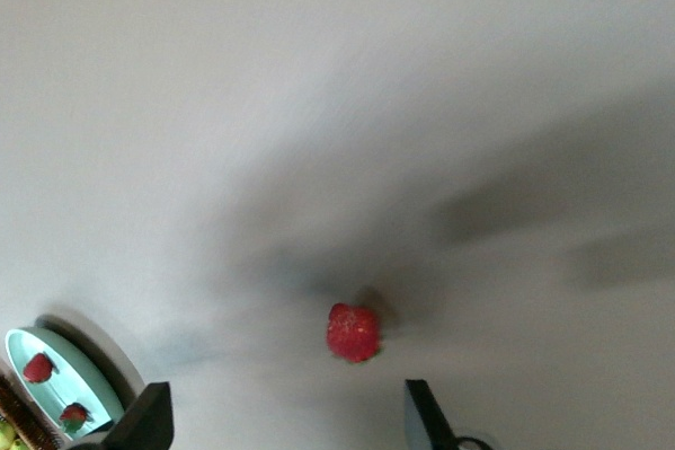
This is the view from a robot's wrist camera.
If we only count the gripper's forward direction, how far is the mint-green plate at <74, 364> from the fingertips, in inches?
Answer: 12
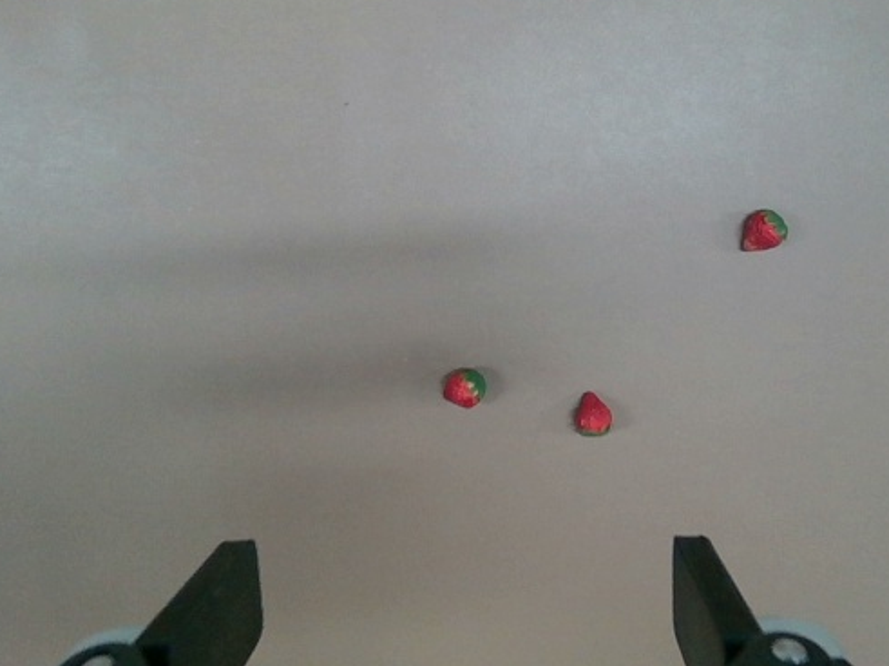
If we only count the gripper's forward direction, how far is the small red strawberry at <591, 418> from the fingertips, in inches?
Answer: 16
